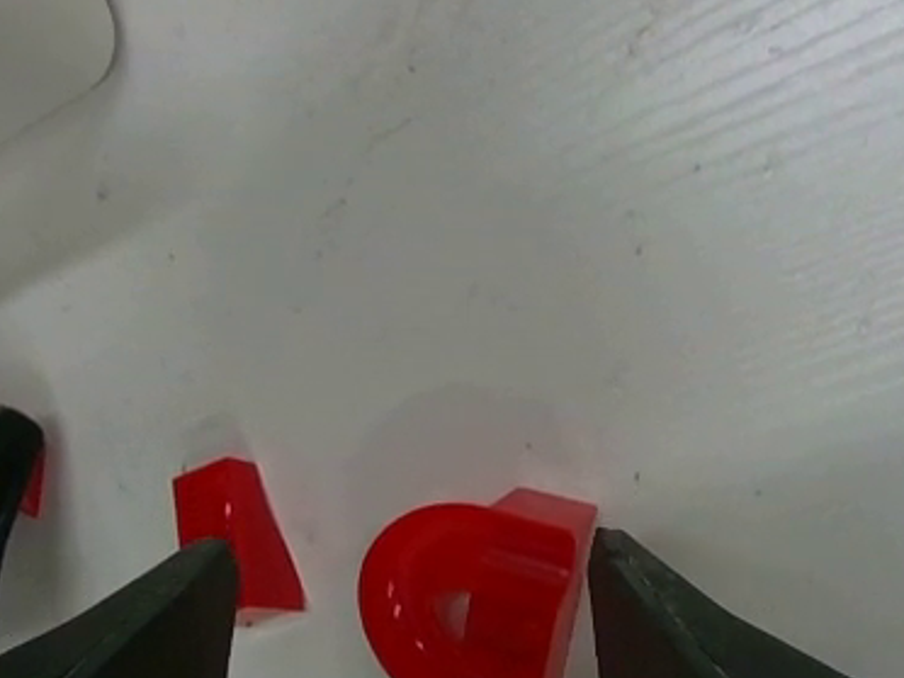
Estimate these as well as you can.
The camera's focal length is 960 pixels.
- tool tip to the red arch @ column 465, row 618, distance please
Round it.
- 4 centimeters.
